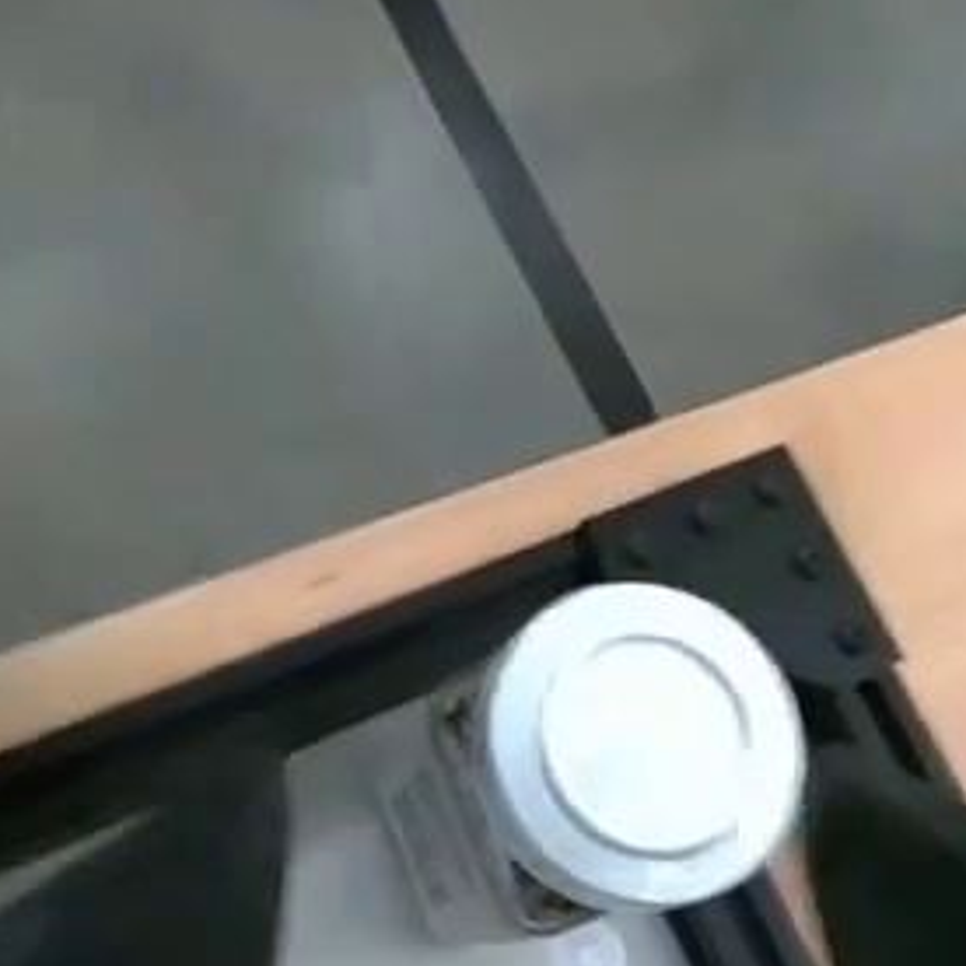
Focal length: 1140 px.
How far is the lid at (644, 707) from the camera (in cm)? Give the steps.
True size: about 4.4 cm
Opposite edges: (644, 586), (644, 908)
Size in the image = 908 - 586 = 322 px
Distance from the camera = focal length * true size / size in the image = 1140 * 4.4 / 322 = 15.6 cm
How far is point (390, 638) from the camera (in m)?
0.246
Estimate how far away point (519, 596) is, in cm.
25.5
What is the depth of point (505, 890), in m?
0.178
